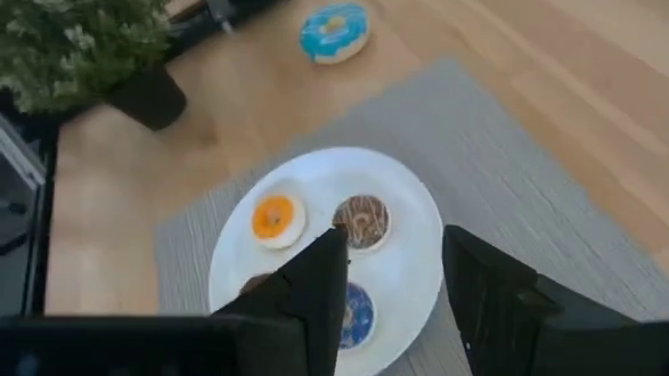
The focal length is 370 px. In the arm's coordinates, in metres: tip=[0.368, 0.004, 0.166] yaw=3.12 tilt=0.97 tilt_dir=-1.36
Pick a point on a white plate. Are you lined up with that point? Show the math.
White plate: pixel (411, 198)
Where the gripper would land if it went straight down: (464, 347)
Offset right in the image ≈ -0.024 m
Offset up in the image ≈ 0.111 m
Image right, in the arm's axes = (cos(yaw), sin(yaw)) = (cos(3.12), sin(3.12)) = (-1.000, 0.022)
Image up, in the arm's axes = (-sin(yaw), cos(yaw)) = (-0.022, -1.000)
Move = offset right × image right + offset up × image up = -0.024 × (-1.000, 0.022) + 0.111 × (-0.022, -1.000) = (0.022, -0.112) m
Goal = tip + move = (0.368, 0.004) + (0.022, -0.112) = (0.390, -0.108) m
Distance to move = √(0.022² + (-0.112)²) = 0.114 m
Lined up (within 0.02 m)? 0.114 ≥ 0.02, so no
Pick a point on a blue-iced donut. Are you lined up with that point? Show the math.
Blue-iced donut: pixel (334, 32)
Where the gripper would land if it went straight down: (464, 347)
Offset right in the image ≈ -0.091 m
Offset up in the image ≈ 0.326 m
Image right, in the arm's axes = (cos(yaw), sin(yaw)) = (cos(3.12), sin(3.12)) = (-1.000, 0.022)
Image up, in the arm's axes = (-sin(yaw), cos(yaw)) = (-0.022, -1.000)
Move = offset right × image right + offset up × image up = -0.091 × (-1.000, 0.022) + 0.326 × (-0.022, -1.000) = (0.084, -0.328) m
Goal = tip + move = (0.368, 0.004) + (0.084, -0.328) = (0.452, -0.324) m
Distance to move = √(0.084² + (-0.328)²) = 0.339 m
Lined up (within 0.02 m)? 0.339 ≥ 0.02, so no
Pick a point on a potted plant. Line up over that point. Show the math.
Potted plant: pixel (79, 39)
Where the gripper would land if it went straight down: (464, 347)
Offset right in the image ≈ -0.280 m
Offset up in the image ≈ 0.241 m
Image right, in the arm's axes = (cos(yaw), sin(yaw)) = (cos(3.12), sin(3.12)) = (-1.000, 0.022)
Image up, in the arm's axes = (-sin(yaw), cos(yaw)) = (-0.022, -1.000)
Move = offset right × image right + offset up × image up = -0.280 × (-1.000, 0.022) + 0.241 × (-0.022, -1.000) = (0.275, -0.247) m
Goal = tip + move = (0.368, 0.004) + (0.275, -0.247) = (0.643, -0.243) m
Distance to move = √(0.275² + (-0.247)²) = 0.370 m
Lined up before moving (within 0.02 m)? 0.370 ≥ 0.02, so no
